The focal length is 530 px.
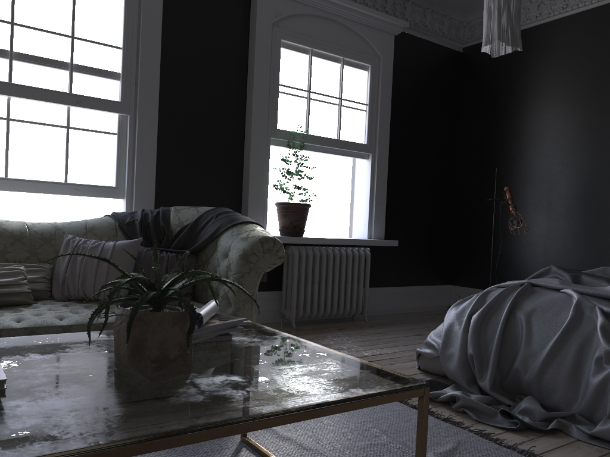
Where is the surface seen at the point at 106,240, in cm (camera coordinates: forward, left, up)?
(387, 145, -1)

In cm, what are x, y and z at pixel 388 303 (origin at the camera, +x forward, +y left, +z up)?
(647, -103, -79)

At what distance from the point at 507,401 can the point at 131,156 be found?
3465 mm

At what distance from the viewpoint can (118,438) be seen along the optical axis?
3.47ft

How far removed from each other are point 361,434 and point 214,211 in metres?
2.07

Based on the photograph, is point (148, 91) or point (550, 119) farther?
point (550, 119)

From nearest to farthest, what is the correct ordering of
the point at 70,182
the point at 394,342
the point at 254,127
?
the point at 70,182, the point at 394,342, the point at 254,127

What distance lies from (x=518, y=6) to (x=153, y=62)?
126 inches

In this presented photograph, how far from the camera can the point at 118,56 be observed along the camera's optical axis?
14.6ft

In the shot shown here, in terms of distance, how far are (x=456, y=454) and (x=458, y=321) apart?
129 cm

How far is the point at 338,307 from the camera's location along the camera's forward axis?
228 inches

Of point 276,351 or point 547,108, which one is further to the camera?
point 547,108

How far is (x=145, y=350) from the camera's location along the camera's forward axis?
4.68ft

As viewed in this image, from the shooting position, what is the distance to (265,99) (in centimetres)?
523

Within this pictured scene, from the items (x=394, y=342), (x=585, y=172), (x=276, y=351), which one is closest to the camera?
(x=276, y=351)

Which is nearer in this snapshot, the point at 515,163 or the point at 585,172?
the point at 585,172

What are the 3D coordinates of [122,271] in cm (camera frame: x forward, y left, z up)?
(148, 51, -9)

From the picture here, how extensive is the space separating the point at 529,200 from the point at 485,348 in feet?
11.5

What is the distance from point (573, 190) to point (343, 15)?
3.16m

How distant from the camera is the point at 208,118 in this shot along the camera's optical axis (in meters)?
5.04

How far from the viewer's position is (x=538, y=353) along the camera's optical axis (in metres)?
3.06

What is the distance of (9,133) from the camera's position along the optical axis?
407 cm

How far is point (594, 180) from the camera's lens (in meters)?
5.63
